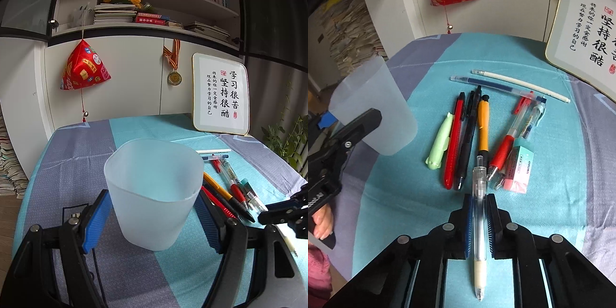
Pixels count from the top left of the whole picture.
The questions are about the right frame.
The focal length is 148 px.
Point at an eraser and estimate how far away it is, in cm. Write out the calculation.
Pixel: (518, 168)
Edge pixels: (514, 191), (524, 146)
Size in pixels = √((524 − 514)² + (191 − 146)²) = 46 px
Physical size ≈ 4.1 cm
Depth = focal length × physical size / size in pixels = 148 × 4.1 / 46 = 13.2 cm
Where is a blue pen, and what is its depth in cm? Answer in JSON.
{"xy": [494, 86], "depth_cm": 18.3}
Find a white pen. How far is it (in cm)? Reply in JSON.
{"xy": [526, 85], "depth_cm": 18.9}
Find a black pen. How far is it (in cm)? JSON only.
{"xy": [468, 140], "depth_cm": 15.3}
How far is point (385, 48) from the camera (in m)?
0.498
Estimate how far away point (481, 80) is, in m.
0.191
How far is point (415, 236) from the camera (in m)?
0.121
